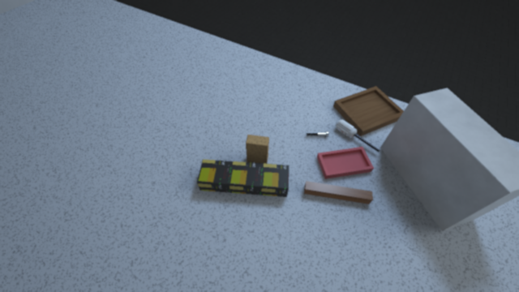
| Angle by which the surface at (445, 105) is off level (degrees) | 0 degrees |
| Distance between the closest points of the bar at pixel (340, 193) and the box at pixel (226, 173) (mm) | 29 millimetres |
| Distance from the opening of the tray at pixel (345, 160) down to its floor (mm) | 8 millimetres |
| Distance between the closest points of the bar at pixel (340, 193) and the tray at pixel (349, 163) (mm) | 20 millimetres |
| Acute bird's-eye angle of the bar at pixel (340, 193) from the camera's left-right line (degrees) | 10 degrees |
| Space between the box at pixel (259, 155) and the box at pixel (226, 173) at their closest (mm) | 15 millimetres |
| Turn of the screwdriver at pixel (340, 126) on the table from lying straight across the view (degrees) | 48 degrees |
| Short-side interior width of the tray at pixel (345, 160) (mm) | 39 millimetres |
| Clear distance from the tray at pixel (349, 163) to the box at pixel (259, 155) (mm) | 93 millimetres |
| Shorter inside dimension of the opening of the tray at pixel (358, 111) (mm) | 79 millimetres |
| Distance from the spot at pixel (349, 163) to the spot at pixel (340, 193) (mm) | 77 millimetres |
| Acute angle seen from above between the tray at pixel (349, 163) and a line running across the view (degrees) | 10 degrees |
